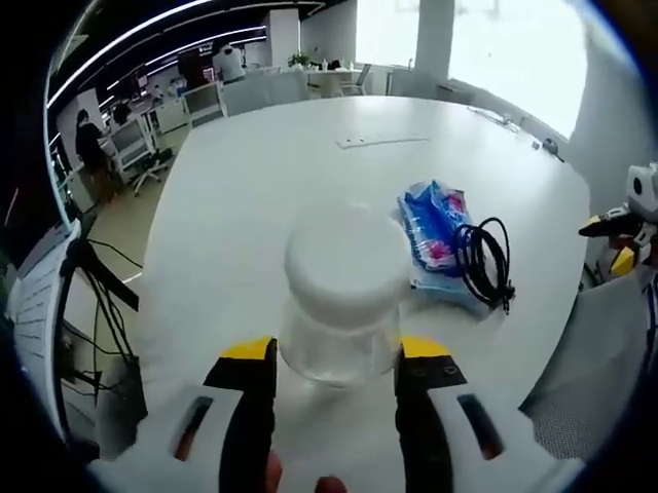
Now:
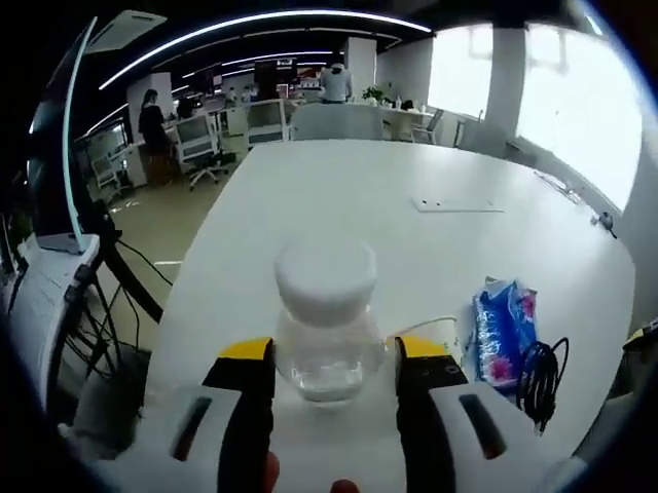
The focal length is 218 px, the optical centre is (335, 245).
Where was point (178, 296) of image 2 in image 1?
[151, 266]
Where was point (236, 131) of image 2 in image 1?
[168, 128]
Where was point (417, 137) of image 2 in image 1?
[347, 93]
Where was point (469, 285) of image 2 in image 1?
[396, 195]
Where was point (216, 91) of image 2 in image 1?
[142, 93]
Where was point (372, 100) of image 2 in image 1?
[298, 66]
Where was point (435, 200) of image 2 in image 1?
[358, 137]
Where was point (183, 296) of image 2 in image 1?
[155, 264]
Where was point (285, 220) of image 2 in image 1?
[227, 180]
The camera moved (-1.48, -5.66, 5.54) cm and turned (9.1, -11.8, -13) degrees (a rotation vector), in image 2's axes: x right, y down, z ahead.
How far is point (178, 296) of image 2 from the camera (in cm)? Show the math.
Match in image 1: (151, 266)
Lens distortion: too large to triangulate
Depth by eye ~ 24.8 cm
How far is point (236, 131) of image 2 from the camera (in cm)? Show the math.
Match in image 1: (168, 128)
Lens distortion: too large to triangulate
Depth by eye ~ 442.7 cm
